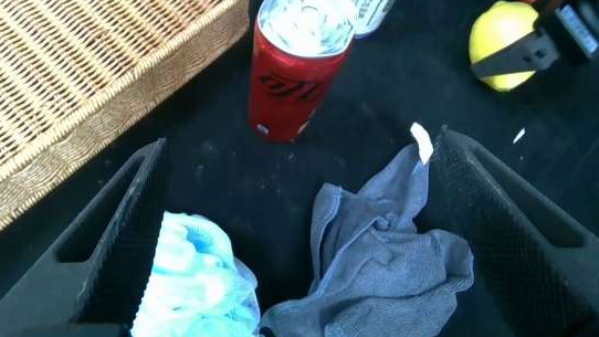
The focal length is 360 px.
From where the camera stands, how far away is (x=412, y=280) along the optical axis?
26.9cm

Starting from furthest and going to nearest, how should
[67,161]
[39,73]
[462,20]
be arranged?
[462,20]
[39,73]
[67,161]

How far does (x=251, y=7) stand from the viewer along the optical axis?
35.3 cm

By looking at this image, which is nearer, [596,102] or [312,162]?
[312,162]

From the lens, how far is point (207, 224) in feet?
0.742

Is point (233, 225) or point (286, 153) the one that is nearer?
point (233, 225)

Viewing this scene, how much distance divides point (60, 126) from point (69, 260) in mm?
196

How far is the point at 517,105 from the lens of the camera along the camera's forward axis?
0.384 m

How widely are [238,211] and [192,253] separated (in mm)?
100

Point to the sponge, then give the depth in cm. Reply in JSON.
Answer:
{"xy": [192, 285], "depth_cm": 19.9}

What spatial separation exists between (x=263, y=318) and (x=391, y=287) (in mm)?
101

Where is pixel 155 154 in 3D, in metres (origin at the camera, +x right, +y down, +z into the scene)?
(-0.042, -0.004, 0.102)

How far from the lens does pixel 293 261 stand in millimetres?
303

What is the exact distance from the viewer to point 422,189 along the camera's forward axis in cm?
30.5

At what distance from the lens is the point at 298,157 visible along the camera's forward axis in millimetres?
324

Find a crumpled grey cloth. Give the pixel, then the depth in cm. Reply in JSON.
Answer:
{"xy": [391, 259], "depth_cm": 27.1}

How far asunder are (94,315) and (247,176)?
246 mm

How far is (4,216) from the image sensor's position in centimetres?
25.2

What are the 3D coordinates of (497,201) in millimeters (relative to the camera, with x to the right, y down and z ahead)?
(49, 8, 92)
